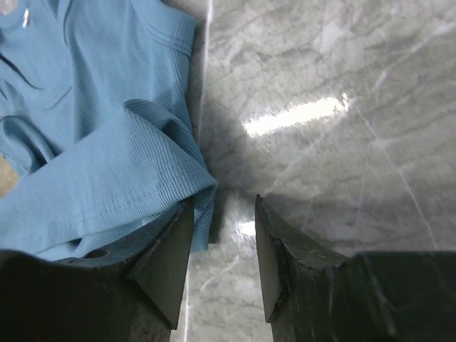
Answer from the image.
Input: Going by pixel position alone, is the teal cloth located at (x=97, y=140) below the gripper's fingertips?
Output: no
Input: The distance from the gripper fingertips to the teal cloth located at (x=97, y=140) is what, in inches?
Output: ~3 inches
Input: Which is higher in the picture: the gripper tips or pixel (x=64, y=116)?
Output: pixel (x=64, y=116)
